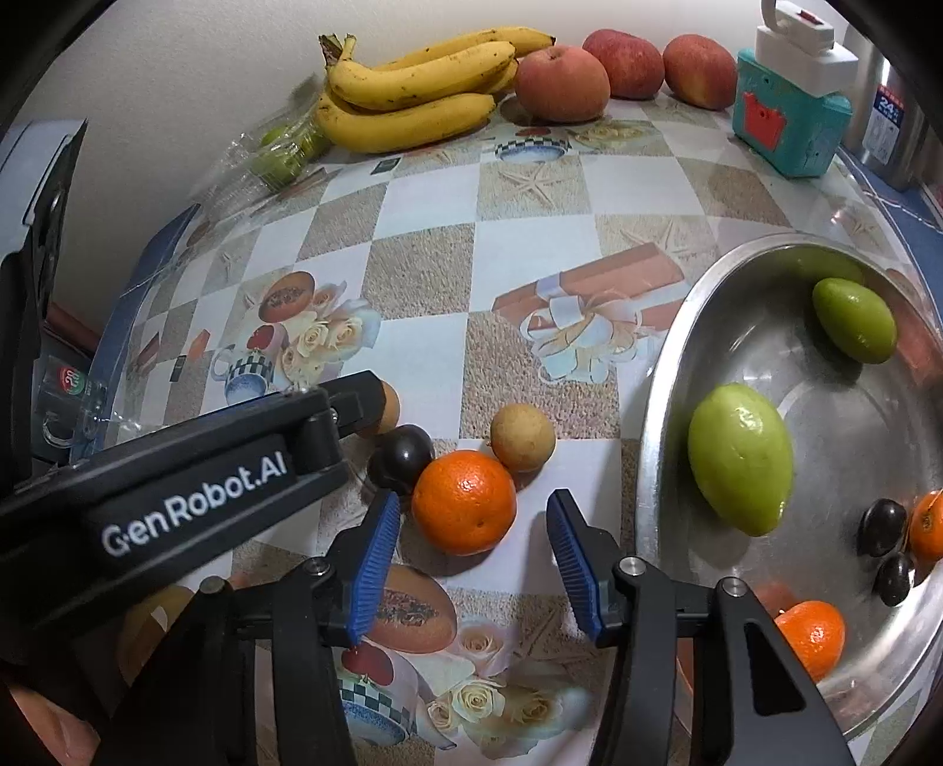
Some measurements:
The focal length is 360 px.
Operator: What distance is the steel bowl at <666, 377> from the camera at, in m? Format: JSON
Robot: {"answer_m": 0.103}
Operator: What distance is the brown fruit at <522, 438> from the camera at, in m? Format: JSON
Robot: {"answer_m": 0.119}
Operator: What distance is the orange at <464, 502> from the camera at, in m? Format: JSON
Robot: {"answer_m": 0.110}
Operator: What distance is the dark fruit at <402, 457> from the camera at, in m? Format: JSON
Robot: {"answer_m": 0.129}
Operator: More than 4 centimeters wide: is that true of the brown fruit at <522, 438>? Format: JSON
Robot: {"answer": false}
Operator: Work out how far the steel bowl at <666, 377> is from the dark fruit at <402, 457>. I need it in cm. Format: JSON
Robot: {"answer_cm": 9.5}
